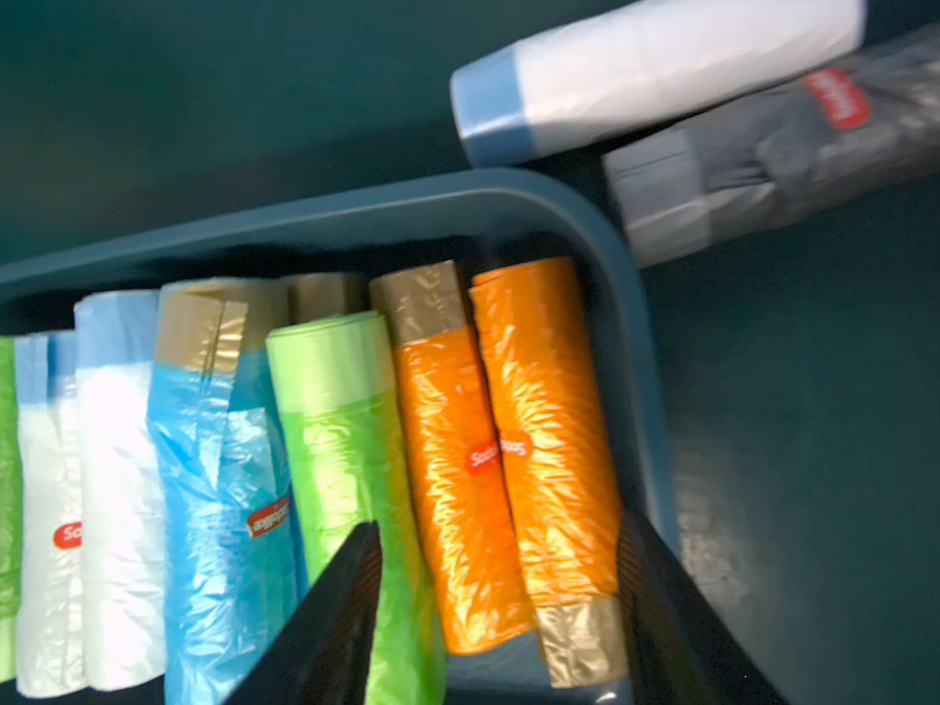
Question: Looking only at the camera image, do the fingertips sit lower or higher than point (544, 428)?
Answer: In the camera image, the fingertips appear lower than point (544, 428).

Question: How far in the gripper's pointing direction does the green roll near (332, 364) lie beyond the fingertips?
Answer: Roughly 84 millimetres ahead of the tips.

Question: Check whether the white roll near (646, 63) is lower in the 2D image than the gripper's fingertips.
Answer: No.

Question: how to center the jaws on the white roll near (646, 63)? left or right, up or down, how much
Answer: Move the gripper 60 millimetres to the right and 84 millimetres up.

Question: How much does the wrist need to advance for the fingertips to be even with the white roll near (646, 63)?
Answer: 139 millimetres along the approach axis.

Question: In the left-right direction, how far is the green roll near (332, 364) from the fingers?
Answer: 61 millimetres to the left, roughly.

